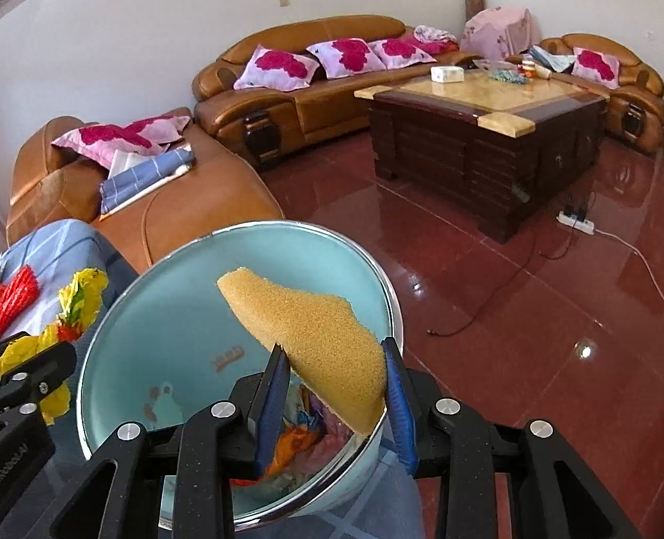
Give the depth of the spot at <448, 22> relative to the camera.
Maybe 2894mm.
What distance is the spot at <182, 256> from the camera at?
I'd estimate 251mm.
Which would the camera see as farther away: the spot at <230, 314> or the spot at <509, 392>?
The spot at <509, 392> is further away.
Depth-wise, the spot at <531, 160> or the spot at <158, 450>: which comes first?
The spot at <158, 450> is the nearer one.
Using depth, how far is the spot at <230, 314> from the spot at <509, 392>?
Estimated: 709mm.
